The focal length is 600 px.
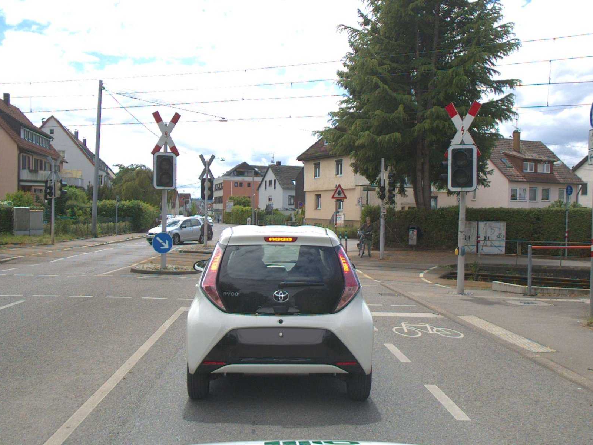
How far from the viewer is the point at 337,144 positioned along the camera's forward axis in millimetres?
27317

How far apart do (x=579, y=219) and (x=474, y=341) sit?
20055mm

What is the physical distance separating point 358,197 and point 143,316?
38952 millimetres

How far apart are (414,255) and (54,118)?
215 feet

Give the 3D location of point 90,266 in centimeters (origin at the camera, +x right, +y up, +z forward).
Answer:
(-682, -137, 1961)

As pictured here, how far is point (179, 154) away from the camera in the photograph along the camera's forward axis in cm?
1728

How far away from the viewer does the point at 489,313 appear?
10388 millimetres

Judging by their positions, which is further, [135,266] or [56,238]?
[56,238]

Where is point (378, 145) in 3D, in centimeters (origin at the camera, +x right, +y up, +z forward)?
(350, 312, 2572)

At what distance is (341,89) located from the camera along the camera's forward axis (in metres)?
29.4

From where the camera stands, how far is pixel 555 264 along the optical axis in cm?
2273

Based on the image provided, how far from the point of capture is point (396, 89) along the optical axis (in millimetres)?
27567

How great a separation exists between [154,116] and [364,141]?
1087cm

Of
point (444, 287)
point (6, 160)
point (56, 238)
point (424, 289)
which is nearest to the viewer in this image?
point (424, 289)

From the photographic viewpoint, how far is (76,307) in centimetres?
1015

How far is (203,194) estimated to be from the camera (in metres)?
29.9

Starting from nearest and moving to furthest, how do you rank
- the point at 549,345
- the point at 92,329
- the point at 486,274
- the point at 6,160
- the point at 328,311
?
the point at 328,311
the point at 549,345
the point at 92,329
the point at 486,274
the point at 6,160

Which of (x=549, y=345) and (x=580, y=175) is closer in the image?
(x=549, y=345)

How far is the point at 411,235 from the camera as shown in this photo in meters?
27.9

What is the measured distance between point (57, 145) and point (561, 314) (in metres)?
78.0

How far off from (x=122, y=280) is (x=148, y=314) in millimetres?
5380

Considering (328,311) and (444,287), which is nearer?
(328,311)

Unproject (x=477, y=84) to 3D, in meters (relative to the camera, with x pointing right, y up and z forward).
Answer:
(8.01, 5.81, 26.65)
